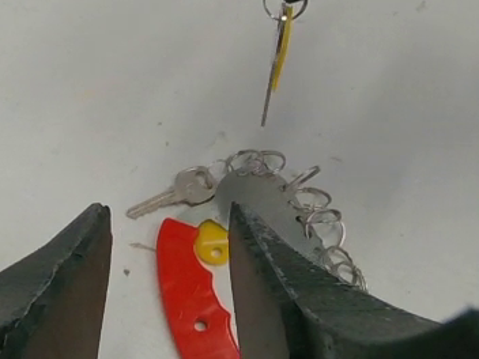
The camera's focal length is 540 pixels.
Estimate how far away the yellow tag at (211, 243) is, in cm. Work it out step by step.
True size ≈ 2.4 cm
Opposite edges: (211, 220), (211, 264)
Size in the image = 264 - 220 = 44 px
Distance = focal length · true size / size in the image = 540 · 2.4 / 44 = 29.5 cm
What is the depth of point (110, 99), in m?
0.348
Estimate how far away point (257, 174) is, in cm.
31.0
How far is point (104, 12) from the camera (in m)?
0.401
